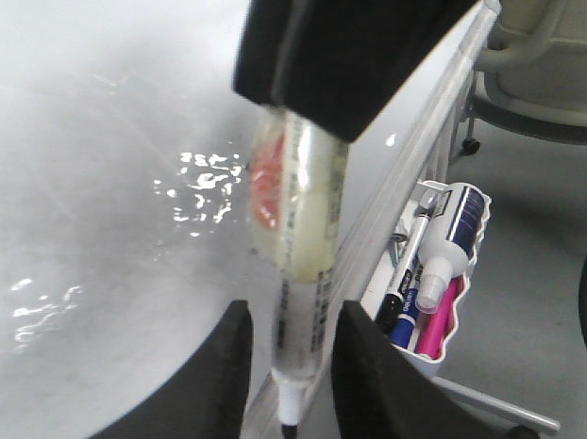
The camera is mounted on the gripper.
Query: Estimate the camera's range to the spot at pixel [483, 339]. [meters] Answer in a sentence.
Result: Relative to the camera, the spot at pixel [483, 339] sits at a depth of 1.236m.
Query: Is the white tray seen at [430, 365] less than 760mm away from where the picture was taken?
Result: Yep
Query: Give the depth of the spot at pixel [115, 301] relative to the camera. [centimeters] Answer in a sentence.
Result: The spot at pixel [115, 301] has a depth from the camera of 14.9cm.
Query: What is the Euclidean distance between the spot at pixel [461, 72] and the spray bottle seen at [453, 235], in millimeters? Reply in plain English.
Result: Straight-line distance, the spot at pixel [461, 72] to the spray bottle seen at [453, 235]: 142mm.
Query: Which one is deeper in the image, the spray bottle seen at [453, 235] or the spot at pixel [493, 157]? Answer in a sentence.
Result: Depth comparison of the spot at pixel [493, 157] and the spray bottle seen at [453, 235]: the farther is the spot at pixel [493, 157].
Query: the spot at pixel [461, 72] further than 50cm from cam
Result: Nope
